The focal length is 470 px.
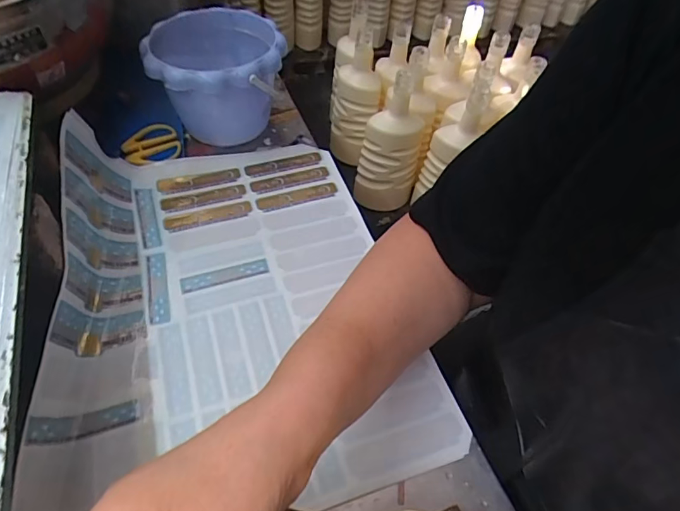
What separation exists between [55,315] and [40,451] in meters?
0.099

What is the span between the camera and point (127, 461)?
352mm

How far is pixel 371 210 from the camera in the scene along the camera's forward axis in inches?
35.71

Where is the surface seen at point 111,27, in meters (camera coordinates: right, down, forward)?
(-0.279, -0.279, 0.572)

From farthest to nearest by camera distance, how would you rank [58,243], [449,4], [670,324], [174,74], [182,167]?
[449,4] > [182,167] > [174,74] > [58,243] > [670,324]

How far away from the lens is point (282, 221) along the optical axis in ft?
1.666

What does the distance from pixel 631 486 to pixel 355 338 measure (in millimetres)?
158

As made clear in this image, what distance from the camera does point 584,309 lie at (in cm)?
24.8

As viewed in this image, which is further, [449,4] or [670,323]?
[449,4]

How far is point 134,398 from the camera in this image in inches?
14.91

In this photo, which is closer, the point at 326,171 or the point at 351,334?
the point at 351,334

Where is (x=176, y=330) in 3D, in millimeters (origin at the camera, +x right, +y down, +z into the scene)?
(-146, 67, 419)

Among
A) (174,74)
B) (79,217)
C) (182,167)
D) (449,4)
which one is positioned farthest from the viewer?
(449,4)

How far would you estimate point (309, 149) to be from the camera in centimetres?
58.5

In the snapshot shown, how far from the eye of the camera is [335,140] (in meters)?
1.011

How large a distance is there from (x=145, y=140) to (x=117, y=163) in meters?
0.067

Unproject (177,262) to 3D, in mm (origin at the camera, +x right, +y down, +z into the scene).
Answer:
(-162, 7, 468)

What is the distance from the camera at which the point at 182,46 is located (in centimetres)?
57.0

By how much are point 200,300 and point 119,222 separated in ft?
0.422

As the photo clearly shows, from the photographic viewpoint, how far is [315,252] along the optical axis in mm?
483

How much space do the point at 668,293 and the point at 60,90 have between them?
52.2 cm

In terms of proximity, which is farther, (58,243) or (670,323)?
(58,243)

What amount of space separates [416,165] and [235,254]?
0.468 meters
